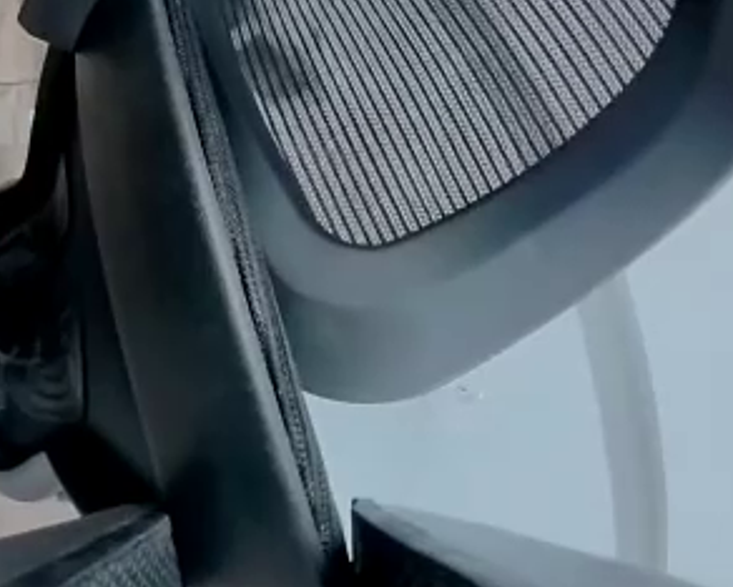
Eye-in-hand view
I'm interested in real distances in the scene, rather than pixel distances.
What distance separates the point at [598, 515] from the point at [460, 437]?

~54.8 centimetres.

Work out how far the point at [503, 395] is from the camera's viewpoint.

~125.7 centimetres.

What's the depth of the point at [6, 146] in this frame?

~74.9 centimetres.

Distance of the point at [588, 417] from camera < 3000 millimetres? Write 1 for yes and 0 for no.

1

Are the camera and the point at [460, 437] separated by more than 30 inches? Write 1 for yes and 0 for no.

1

